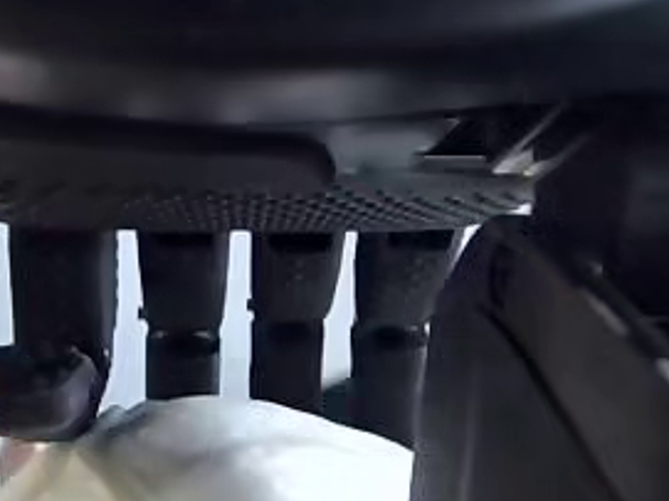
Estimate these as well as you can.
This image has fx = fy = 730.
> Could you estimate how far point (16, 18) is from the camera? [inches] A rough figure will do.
2
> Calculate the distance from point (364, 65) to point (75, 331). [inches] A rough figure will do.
3
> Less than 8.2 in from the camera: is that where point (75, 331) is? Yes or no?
Yes.
